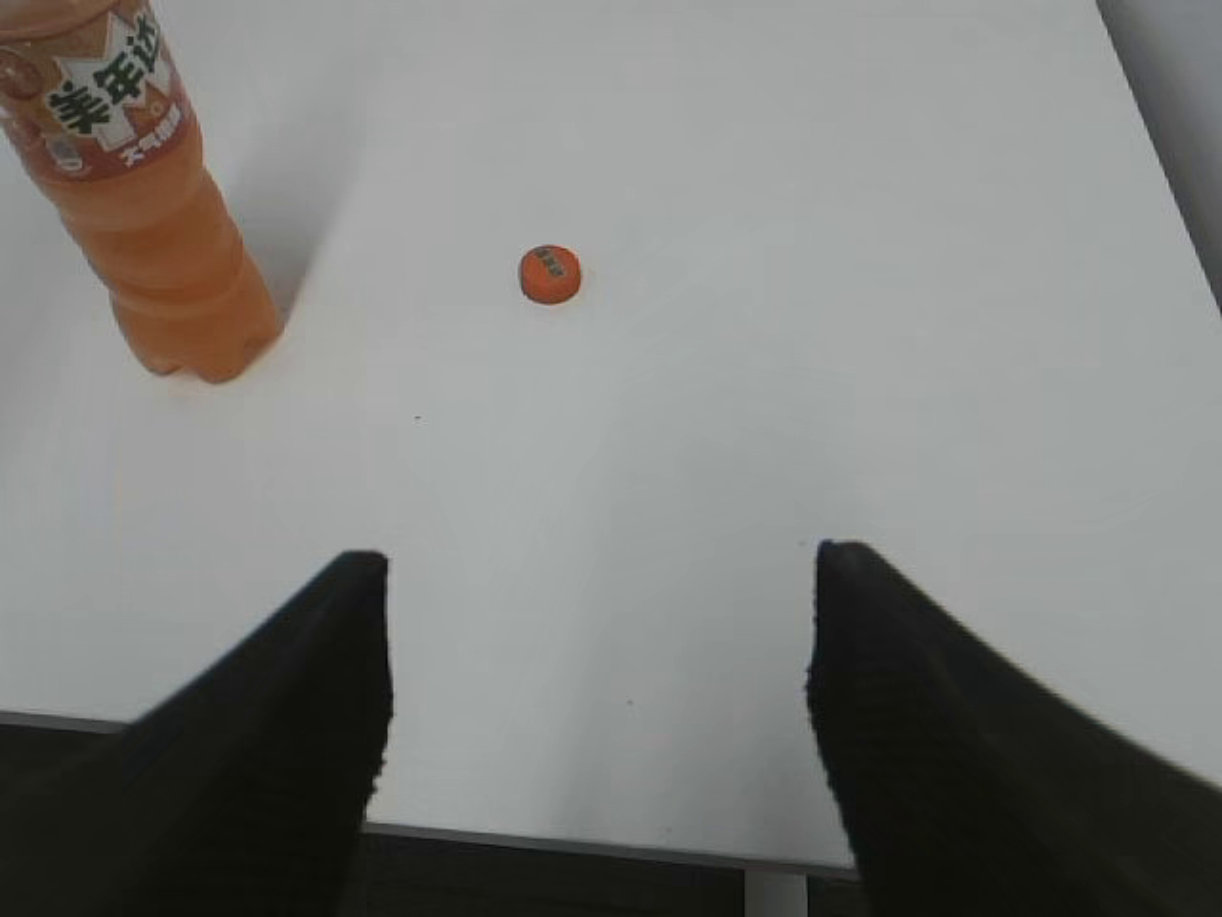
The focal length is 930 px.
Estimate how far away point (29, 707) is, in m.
0.330
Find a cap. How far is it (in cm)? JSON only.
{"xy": [548, 272], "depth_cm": 44.4}
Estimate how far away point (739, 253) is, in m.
0.481
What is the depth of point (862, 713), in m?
0.102
